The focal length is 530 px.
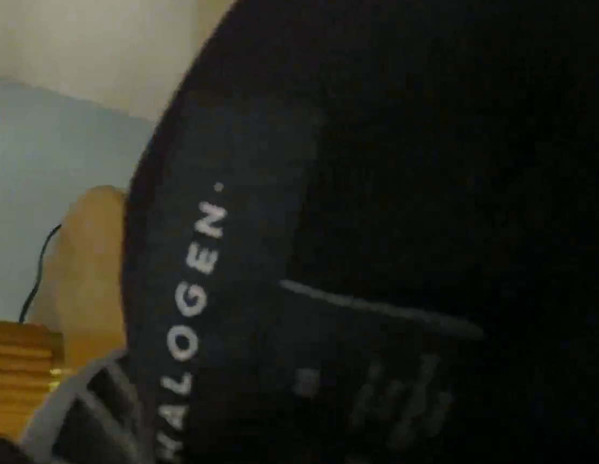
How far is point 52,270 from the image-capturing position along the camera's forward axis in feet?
1.97

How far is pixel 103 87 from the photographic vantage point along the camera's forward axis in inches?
48.44

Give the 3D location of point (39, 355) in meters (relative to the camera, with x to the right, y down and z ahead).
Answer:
(-0.252, 0.127, 0.483)

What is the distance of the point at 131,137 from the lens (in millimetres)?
1287

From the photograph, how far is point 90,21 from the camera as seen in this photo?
3.466 feet

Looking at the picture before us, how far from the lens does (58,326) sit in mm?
535

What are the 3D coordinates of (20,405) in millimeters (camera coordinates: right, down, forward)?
(-259, 171, 457)

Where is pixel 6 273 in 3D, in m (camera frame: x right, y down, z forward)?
(-0.539, 0.083, 0.898)

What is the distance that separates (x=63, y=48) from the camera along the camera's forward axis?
109.7 centimetres

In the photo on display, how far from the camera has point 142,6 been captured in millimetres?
1056

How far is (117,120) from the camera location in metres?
1.28

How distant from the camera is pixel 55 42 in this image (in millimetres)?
1081
